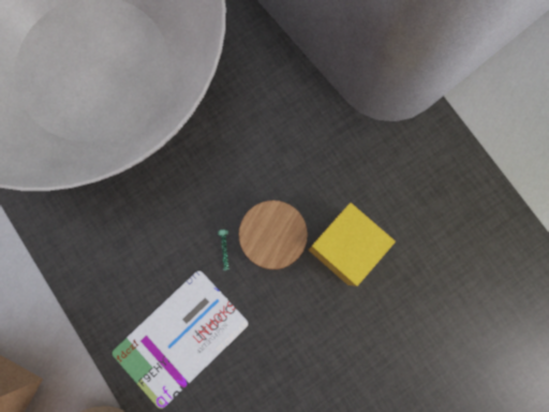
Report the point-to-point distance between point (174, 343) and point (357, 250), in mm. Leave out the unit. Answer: 148
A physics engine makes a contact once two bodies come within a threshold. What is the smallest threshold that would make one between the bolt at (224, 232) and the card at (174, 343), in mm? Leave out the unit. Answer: 13
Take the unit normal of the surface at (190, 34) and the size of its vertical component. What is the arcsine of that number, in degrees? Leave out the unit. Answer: 40
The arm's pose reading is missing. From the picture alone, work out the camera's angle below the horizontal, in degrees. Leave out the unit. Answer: 81
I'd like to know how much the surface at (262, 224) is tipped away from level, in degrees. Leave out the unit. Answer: 0
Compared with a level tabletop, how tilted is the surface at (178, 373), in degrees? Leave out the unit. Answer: 0
